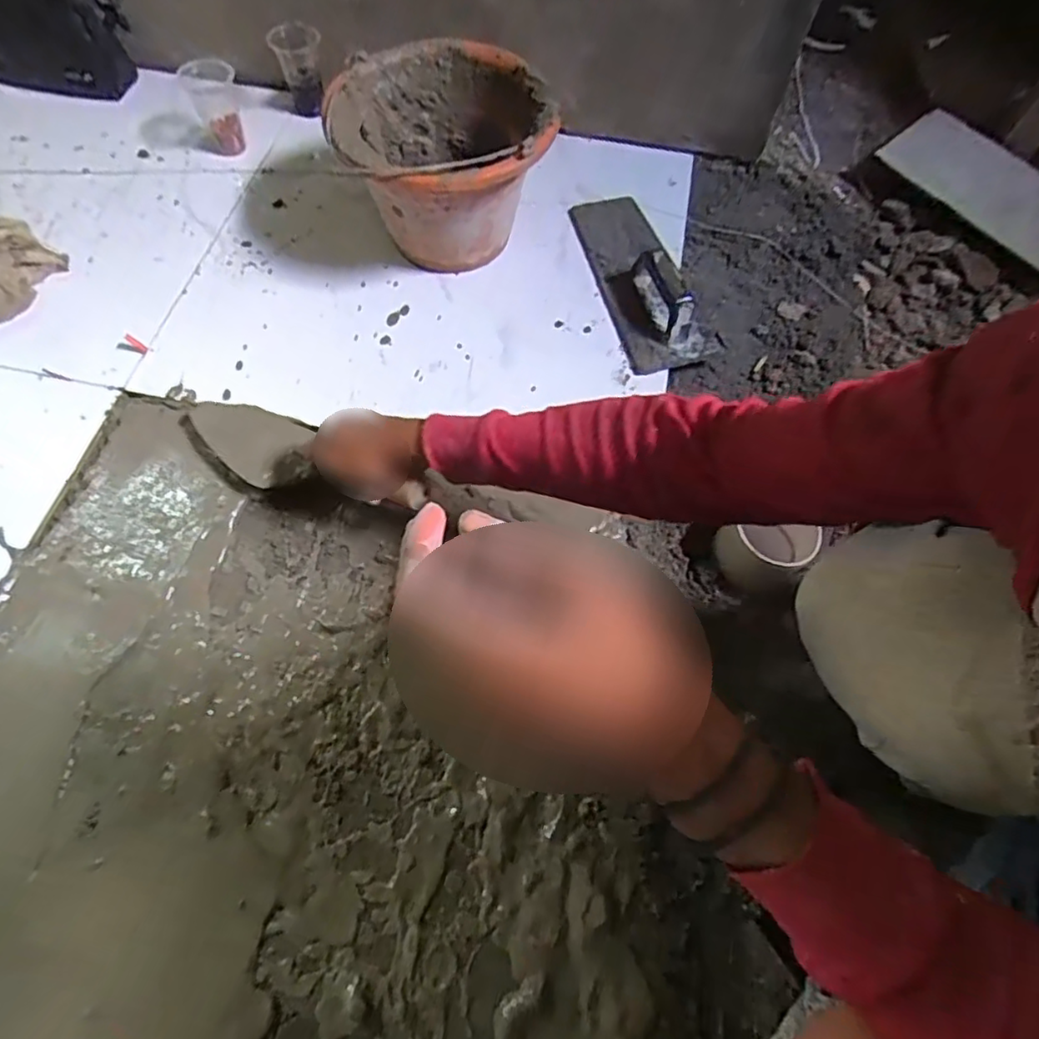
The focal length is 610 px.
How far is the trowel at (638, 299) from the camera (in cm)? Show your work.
Opposite edges: (609, 199), (679, 368)
Real span ~ 23.0 cm
Span in the image = sqrt((679 - 609)**2 + (368 - 199)**2) = 183 px
Distance = focal length * real span / span in the image = 610 * 23.0 / 183 = 76.7 cm
